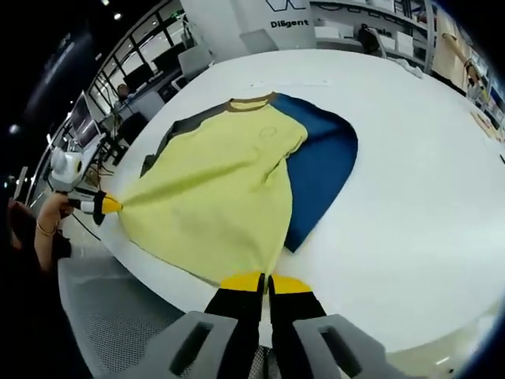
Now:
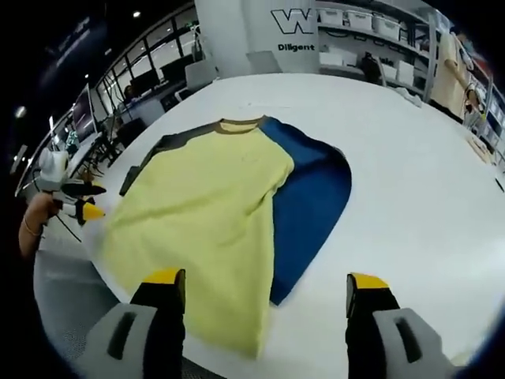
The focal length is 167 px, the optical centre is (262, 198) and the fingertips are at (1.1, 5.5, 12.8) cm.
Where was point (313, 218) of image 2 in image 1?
[325, 178]
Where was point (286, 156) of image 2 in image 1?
[299, 126]
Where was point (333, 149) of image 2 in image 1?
[341, 118]
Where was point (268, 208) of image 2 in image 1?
[285, 171]
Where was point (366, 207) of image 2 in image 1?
[372, 169]
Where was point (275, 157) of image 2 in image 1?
[288, 128]
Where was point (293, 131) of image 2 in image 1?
[304, 104]
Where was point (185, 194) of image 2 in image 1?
[207, 170]
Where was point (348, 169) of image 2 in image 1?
[355, 136]
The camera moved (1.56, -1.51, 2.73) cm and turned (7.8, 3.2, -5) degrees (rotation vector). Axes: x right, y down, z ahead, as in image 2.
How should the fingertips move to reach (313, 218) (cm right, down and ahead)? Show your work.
In image 1: (325, 178)
Lens distortion: too large to triangulate
Depth by eye ≈ 20.0 cm
Right of the camera ≈ 6.4 cm
Down from the camera ≈ 2.6 cm
From the fingertips = (right, down, depth) - fingertips = (6.4, 2.6, 20.0) - (1.1, 5.5, 12.8) = (5.3, -2.9, 7.2) cm
Would the fingertips close on that exact spot? no
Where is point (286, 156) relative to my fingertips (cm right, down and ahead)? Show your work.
In image 1: (299, 126)
Lens distortion: small
With the camera's turn undone = (299, 126) rotated by (-7.8, -3.2, 5) degrees = (293, 155)
Disparity in x = 293 - 286 = 7 px, too small to triangulate
Depth by eye ≈ 26.1 cm
Right of the camera = (x - centre x) * depth / focal length = (286 - 262) * 26.1 / 167 = 3.8 cm
Down from the camera = (y - centre y) * depth / focal length = (156 - 198) * 26.1 / 167 = -6.6 cm
From the fingertips = (right, down, depth) - fingertips = (3.8, -6.6, 26.1) - (1.1, 5.5, 12.8) = (2.7, -12.1, 13.3) cm
Would the fingertips close on that exact spot? no
